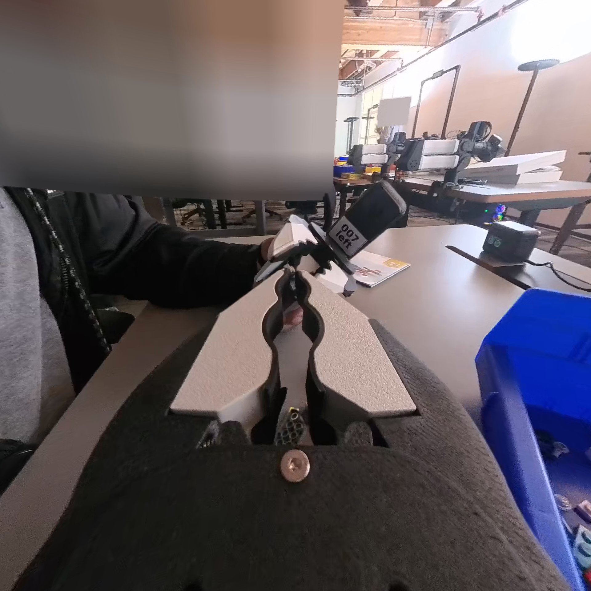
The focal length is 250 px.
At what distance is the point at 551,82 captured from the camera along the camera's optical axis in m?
2.991

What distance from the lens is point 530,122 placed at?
323.8 centimetres

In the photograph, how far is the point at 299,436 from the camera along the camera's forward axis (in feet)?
0.623

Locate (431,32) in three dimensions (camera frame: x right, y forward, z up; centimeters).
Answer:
(242.5, 442.4, 469.8)

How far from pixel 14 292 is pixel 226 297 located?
21.0 centimetres

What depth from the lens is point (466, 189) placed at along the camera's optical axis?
45.13 inches

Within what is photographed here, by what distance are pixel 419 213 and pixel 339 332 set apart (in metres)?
4.594

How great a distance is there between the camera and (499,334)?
0.682ft

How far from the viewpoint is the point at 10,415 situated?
0.205 metres

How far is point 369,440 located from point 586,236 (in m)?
4.414

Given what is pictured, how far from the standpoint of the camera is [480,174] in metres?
1.413

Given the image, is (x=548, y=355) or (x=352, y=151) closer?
(x=548, y=355)

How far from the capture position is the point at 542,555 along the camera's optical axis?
44 millimetres

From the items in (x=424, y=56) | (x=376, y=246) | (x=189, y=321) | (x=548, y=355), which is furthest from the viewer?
(x=424, y=56)

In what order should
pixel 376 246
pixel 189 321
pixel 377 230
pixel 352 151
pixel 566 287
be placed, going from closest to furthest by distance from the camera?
pixel 377 230 → pixel 189 321 → pixel 566 287 → pixel 376 246 → pixel 352 151

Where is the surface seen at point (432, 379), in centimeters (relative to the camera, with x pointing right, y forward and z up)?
(4.1, 7.4, -2.5)

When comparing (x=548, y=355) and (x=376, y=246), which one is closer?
(x=548, y=355)

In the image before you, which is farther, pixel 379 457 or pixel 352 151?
pixel 352 151

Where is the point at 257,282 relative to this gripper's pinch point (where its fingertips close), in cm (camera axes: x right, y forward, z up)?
(-3.2, 6.2, -0.4)

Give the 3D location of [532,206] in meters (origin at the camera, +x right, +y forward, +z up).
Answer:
(1.052, 1.101, 0.396)

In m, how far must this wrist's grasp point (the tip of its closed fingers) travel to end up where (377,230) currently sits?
0.156

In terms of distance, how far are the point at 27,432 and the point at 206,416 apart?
270 millimetres

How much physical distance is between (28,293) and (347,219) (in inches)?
12.30

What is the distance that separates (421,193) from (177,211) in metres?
3.628

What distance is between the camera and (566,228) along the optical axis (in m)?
2.332

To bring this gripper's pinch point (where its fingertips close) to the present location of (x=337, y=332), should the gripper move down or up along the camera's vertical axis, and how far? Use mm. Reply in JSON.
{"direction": "down", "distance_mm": 28}

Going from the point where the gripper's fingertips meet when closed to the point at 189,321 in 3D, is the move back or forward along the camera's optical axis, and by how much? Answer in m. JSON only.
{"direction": "forward", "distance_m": 0.187}
